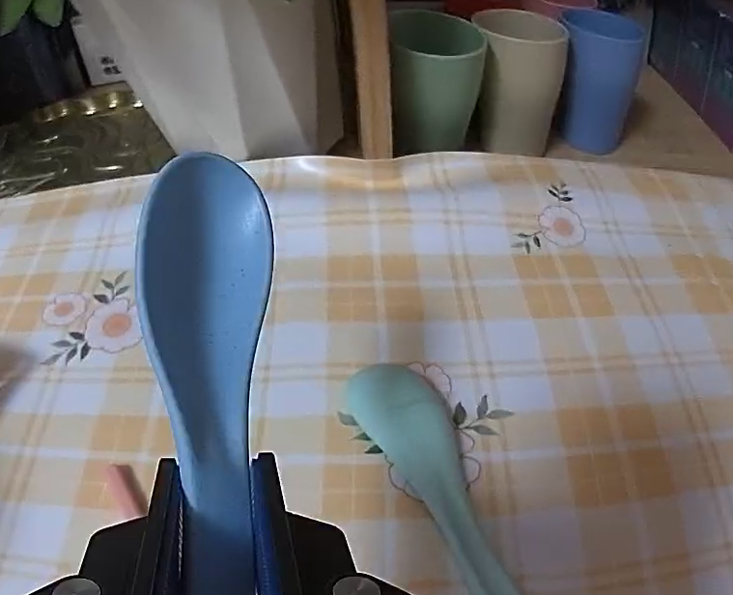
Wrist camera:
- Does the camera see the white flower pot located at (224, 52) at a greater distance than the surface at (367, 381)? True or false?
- true
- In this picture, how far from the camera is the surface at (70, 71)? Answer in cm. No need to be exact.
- about 56cm
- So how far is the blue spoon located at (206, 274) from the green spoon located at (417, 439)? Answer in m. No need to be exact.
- about 0.13m
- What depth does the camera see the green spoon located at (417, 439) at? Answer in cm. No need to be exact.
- about 23cm
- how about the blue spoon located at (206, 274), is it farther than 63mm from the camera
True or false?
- true
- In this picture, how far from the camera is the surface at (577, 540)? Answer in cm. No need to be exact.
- about 22cm
